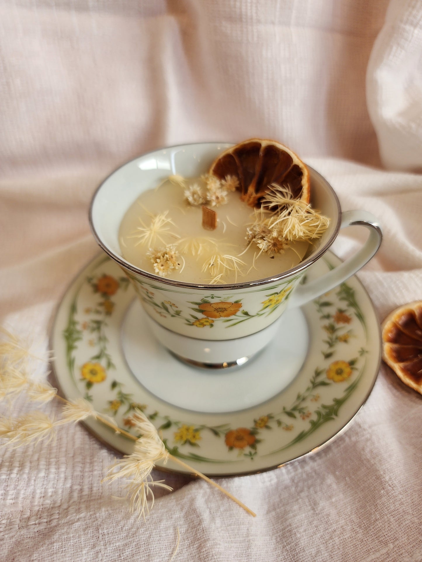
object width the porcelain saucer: 13.0 centimeters.
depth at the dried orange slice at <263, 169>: 23.2 centimeters.
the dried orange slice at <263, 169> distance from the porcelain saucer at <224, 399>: 9.4 centimeters.
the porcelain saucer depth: 22.8 centimeters.
